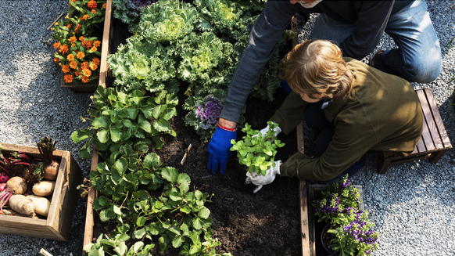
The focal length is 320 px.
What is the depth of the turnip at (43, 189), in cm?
229.3
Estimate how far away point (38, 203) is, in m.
2.231
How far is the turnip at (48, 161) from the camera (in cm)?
225.8
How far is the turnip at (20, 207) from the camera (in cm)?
216.4
